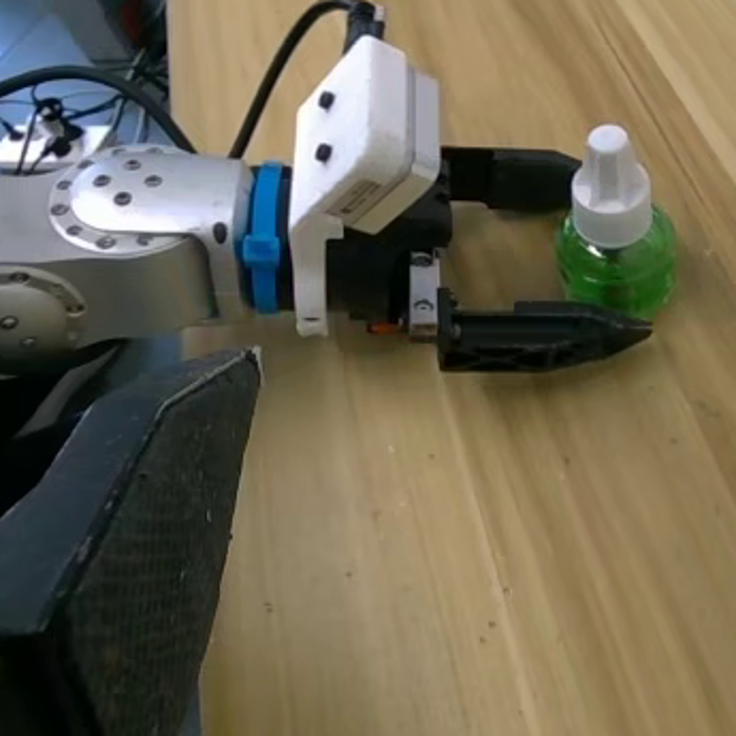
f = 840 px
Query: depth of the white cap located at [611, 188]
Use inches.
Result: 10.8 inches
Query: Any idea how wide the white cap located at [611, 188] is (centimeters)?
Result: 2.6 centimeters
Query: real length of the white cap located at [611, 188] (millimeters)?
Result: 43 millimeters
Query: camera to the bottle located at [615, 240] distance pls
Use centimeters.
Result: 28.8 centimeters
